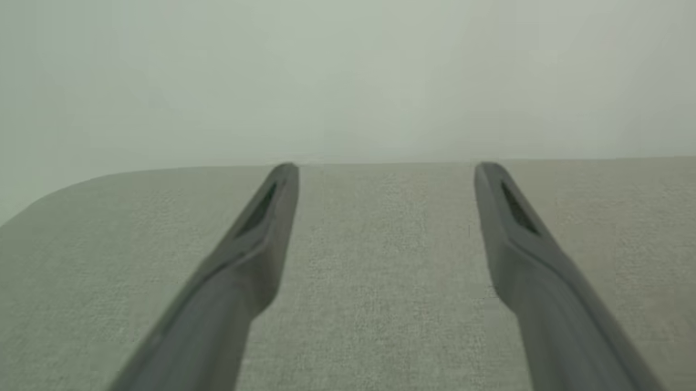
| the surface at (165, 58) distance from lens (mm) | 558 |
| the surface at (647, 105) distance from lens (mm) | 563 |
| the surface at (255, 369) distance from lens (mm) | 242 |
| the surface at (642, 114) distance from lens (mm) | 570 |
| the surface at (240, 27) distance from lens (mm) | 535 |
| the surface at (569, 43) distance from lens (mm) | 527 |
